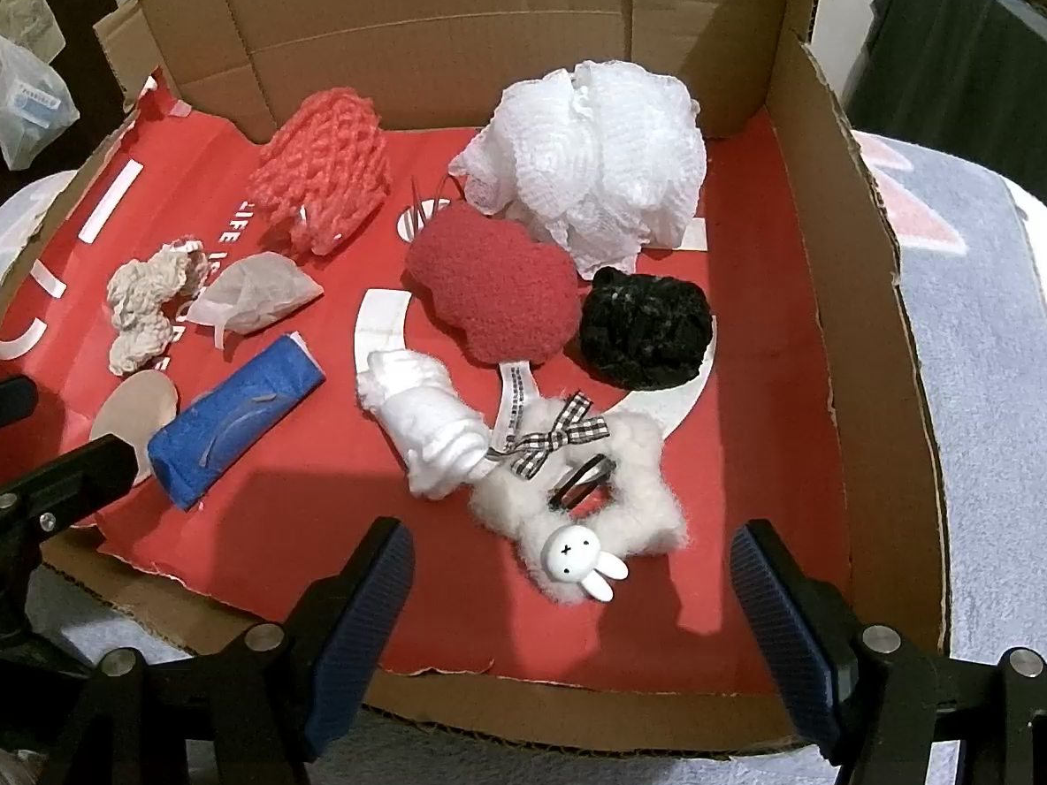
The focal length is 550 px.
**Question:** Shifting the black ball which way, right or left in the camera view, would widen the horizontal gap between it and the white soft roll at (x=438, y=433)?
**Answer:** Right.

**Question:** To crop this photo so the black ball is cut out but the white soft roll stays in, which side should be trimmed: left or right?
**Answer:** Right.

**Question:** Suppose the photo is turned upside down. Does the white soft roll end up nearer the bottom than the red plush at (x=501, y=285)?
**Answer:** No.

